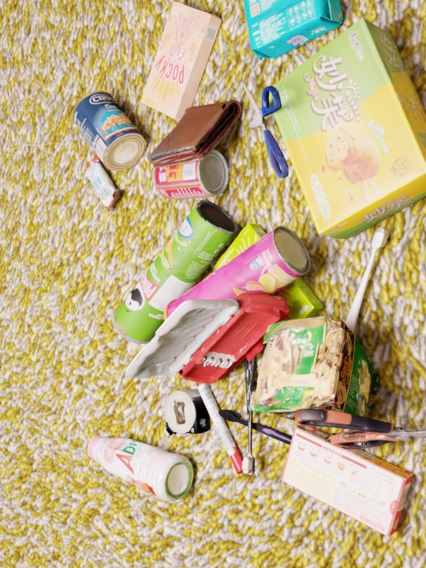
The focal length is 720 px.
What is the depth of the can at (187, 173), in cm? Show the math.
Edge pixels: (156, 189), (228, 168)
Physical size ≈ 10.7 cm
Size in the image = sqrt((228 - 156)^2 + (189 - 168)^2) = 75 px
Depth = focal length * physical size / size in the image = 720 * 10.7 / 75 = 102.7 cm
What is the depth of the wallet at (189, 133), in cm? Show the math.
Edge pixels: (149, 160), (241, 105)
Physical size ≈ 14.9 cm
Size in the image = sqrt((241 - 149)^2 + (160 - 105)^2) = 107 px
Depth = focal length * physical size / size in the image = 720 * 14.9 / 107 = 100.3 cm
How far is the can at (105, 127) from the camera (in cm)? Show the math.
Edge pixels: (84, 98), (133, 165)
Physical size ≈ 13.2 cm
Size in the image = sqrt((133 - 84)^2 + (165 - 98)^2) = 83 px
Depth = focal length * physical size / size in the image = 720 * 13.2 / 83 = 114.5 cm
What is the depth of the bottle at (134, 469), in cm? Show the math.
Edge pixels: (87, 448), (193, 483)
Physical size ≈ 17.0 cm
Size in the image = sqrt((193 - 87)^2 + (483 - 448)^2) = 112 px
Depth = focal length * physical size / size in the image = 720 * 17.0 / 112 = 109.3 cm
